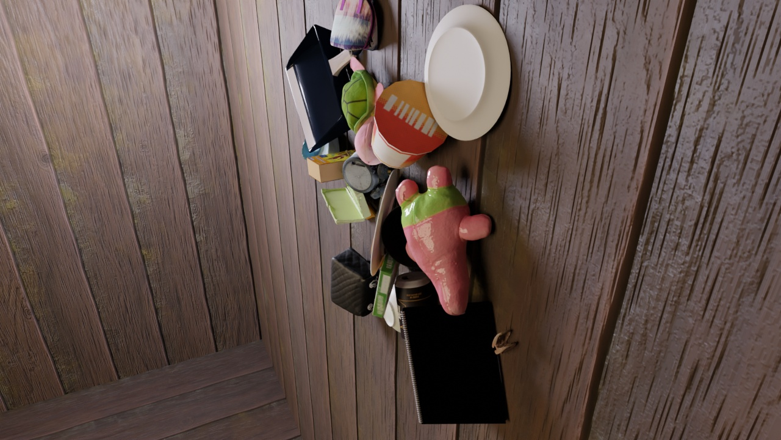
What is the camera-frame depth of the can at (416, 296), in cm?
109.8
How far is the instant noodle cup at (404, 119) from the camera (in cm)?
94.0
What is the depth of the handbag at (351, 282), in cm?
140.9
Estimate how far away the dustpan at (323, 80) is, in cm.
126.3
